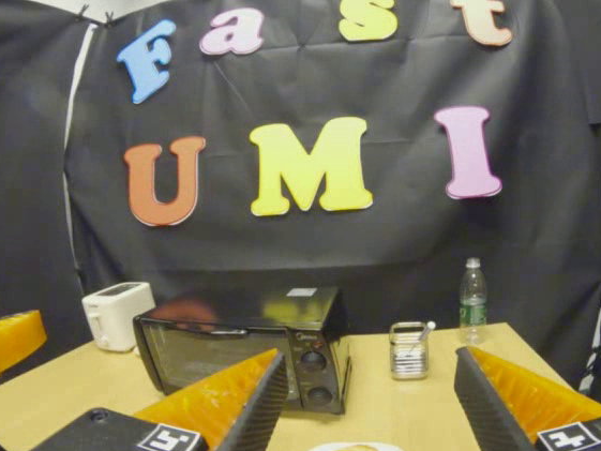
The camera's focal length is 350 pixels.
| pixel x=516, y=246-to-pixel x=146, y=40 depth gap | 29cm |
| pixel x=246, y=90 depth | 106cm |
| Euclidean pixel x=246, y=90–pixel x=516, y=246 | 102cm |
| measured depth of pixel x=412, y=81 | 94cm |
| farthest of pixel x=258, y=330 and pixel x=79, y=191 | pixel x=79, y=191 |
